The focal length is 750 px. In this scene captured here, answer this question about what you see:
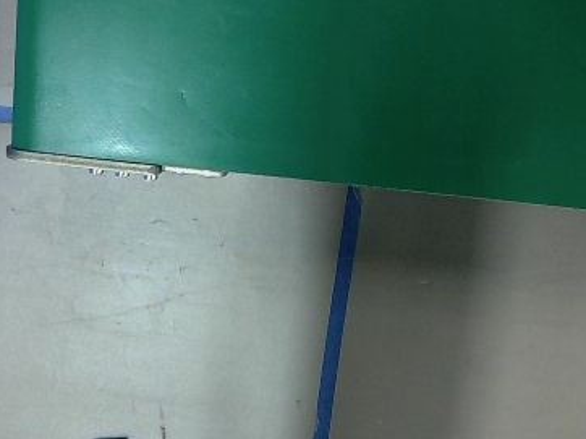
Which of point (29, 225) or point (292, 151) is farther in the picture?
point (29, 225)

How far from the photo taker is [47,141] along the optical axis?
15.17 inches

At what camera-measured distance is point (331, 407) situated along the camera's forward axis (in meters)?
0.491

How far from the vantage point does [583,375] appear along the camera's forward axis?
0.484 meters

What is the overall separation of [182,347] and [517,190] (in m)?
0.231

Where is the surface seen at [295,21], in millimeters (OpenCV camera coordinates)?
(1, -99, 373)

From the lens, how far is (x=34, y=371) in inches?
19.22

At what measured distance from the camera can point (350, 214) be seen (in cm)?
46.3

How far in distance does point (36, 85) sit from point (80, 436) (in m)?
0.239

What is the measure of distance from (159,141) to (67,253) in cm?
12.7

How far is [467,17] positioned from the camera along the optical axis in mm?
372

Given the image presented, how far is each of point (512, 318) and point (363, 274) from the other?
99 mm

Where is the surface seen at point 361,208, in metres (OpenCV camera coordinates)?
(0.042, -0.007, 0.462)

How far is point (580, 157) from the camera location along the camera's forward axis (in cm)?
38.5

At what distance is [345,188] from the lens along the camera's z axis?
1.511 ft

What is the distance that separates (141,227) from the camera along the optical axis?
46.7 cm

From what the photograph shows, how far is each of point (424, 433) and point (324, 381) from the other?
0.074 metres

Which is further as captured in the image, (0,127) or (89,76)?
(0,127)

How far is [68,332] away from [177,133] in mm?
172

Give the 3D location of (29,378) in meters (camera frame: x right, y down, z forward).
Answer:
(-0.168, 0.101, 0.489)

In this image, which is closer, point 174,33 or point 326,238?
point 174,33
